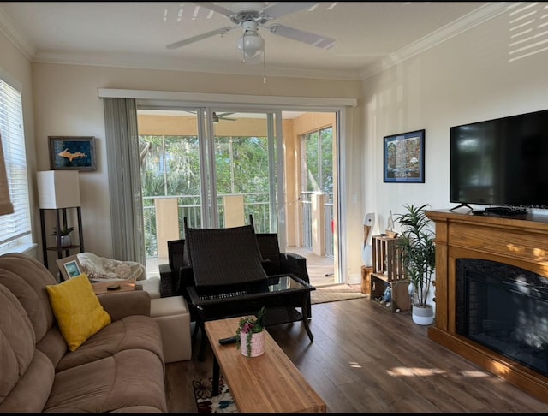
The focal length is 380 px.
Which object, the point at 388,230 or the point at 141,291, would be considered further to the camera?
the point at 388,230

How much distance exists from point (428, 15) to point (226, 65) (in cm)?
219

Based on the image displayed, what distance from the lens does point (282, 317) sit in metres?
3.23

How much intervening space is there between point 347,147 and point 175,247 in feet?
8.31

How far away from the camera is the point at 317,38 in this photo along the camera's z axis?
252 cm

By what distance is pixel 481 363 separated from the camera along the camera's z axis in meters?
2.77

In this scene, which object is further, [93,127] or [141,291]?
[93,127]

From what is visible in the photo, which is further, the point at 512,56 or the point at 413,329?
the point at 413,329

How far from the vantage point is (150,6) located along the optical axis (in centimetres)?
272

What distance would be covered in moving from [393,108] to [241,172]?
1917 millimetres

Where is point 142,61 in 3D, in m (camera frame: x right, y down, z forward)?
(-1.40, -1.57, 4.10)

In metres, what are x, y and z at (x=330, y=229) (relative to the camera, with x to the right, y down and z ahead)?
(0.97, 0.37, 6.52)

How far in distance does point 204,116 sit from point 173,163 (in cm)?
64

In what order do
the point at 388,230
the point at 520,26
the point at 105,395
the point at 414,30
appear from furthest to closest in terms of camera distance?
the point at 388,230 > the point at 414,30 > the point at 520,26 > the point at 105,395

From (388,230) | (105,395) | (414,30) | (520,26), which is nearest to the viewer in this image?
(105,395)

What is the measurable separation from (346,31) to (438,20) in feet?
2.54

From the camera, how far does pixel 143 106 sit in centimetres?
422

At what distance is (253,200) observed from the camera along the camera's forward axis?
4.76 m

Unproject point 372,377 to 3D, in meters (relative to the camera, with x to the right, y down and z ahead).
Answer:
(0.69, 1.18, 2.68)

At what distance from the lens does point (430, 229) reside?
12.6ft

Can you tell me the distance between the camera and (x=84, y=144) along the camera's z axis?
397 centimetres

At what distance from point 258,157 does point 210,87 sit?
39.1 inches

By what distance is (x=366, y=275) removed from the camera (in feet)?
15.0
